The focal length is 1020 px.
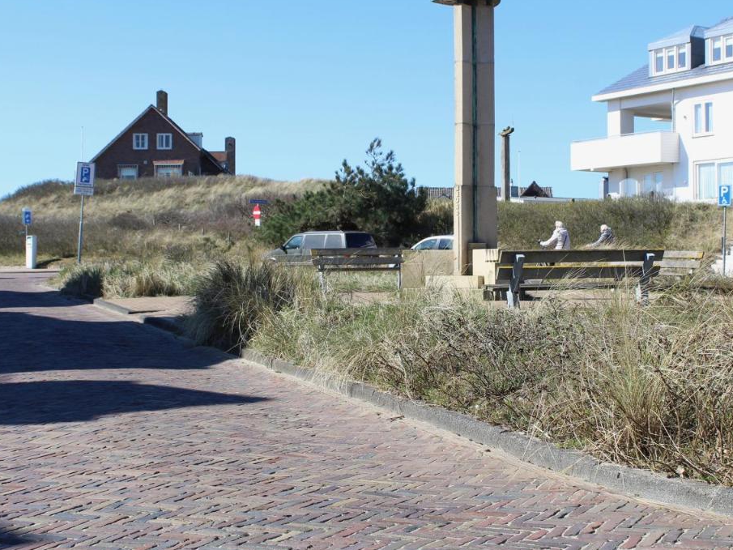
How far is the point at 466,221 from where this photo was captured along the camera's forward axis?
1934 centimetres

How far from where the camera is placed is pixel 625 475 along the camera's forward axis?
5.89 metres

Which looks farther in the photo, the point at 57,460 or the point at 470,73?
the point at 470,73

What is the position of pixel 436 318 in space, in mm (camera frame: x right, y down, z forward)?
(651, 408, 9524)

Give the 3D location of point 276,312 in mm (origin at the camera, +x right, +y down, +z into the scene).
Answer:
(-1133, 469, 12974)

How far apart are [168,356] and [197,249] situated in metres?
29.2

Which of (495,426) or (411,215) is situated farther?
(411,215)

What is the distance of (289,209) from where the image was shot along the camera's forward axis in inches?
1662

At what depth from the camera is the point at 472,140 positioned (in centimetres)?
1938

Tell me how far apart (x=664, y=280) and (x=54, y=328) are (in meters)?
10.4

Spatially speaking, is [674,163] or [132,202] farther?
[132,202]

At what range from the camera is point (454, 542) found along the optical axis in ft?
16.7

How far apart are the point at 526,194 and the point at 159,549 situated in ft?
231

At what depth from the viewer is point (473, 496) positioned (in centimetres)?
599

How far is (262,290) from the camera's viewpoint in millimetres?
13345

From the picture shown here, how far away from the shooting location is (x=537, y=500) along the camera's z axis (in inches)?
230

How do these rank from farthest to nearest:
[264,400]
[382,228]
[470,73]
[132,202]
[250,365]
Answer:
[132,202] → [382,228] → [470,73] → [250,365] → [264,400]

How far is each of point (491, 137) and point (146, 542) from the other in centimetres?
1516

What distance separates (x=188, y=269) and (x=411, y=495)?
18.9 metres

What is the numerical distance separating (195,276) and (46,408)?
25.2 feet

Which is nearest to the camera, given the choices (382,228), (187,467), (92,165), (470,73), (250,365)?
(187,467)

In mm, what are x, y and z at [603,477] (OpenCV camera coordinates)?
(1407, 1205, 6053)

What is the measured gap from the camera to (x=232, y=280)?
543 inches
